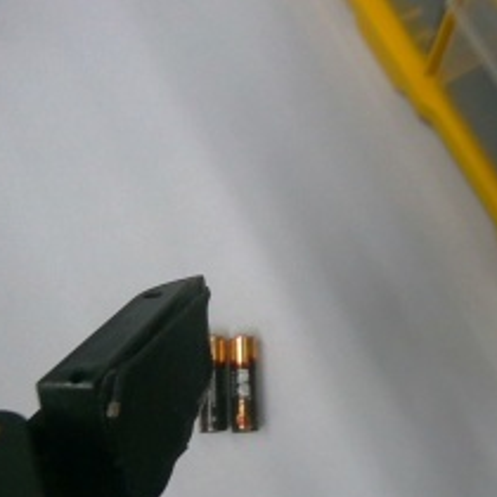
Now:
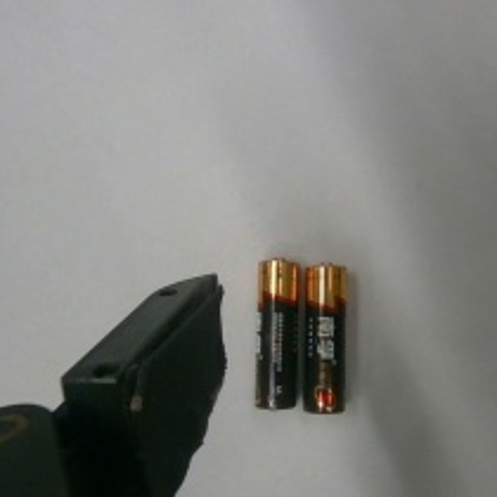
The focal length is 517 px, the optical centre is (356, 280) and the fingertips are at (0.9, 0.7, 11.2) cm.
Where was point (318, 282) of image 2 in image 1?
[237, 347]
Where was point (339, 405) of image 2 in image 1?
[255, 427]
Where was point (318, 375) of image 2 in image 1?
[239, 407]
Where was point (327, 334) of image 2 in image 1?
[244, 380]
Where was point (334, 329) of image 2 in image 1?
[248, 376]
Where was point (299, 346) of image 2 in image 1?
[226, 390]
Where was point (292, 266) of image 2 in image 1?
[219, 338]
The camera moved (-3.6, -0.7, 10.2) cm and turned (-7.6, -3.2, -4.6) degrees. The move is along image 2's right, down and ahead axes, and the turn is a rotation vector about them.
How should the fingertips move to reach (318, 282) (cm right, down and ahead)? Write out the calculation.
In image 1: (237, 347)
Lens distortion: small
Corrected for the turn = (237, 347) rotated by (7.6, 3.2, 4.6) degrees = (266, 269)
Parallax in x = 266 - 318 = -52 px
Pixels from centre = 266 - 356 = -90 px
Depth = (focal length * move right - pixels from centre * move ahead) / parallax = (517 * (-3.6) - (-90) * 10.2) / (-52) = (-1861.2 - (-918)) / (-52) = -943.2 / (-52) = 18.1 cm
Right of the camera = (x - centre x) * depth / focal length = (318 - 356) * 18.1 / 517 = -1.3 cm
Down from the camera = (y - centre y) * depth / focal length = (282 - 280) * 18.1 / 517 = 0.1 cm
From the fingertips = (right, down, depth) - fingertips = (-1.3, 0.1, 18.1) - (0.9, 0.7, 11.2) = (-2.2, -0.6, 6.9) cm
If I closed now, would that point be between the fingertips? no
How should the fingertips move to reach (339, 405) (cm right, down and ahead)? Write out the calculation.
In image 1: (255, 427)
Lens distortion: small
Corrected for the turn = (255, 427) rotated by (7.6, 3.2, 4.6) degrees = (279, 347)
Parallax in x = 279 - 339 = -60 px
Pixels from centre = 279 - 356 = -77 px
Depth = (focal length * move right - pixels from centre * move ahead) / parallax = (517 * (-3.6) - (-77) * 10.2) / (-60) = (-1861.2 - (-785.4)) / (-60) = -1075.8 / (-60) = 17.9 cm
Right of the camera = (x - centre x) * depth / focal length = (339 - 356) * 17.9 / 517 = -0.6 cm
Down from the camera = (y - centre y) * depth / focal length = (405 - 280) * 17.9 / 517 = 4.3 cm
From the fingertips = (right, down, depth) - fingertips = (-0.6, 4.3, 17.9) - (0.9, 0.7, 11.2) = (-1.5, 3.6, 6.7) cm
If I closed now, would that point be between the fingertips? no
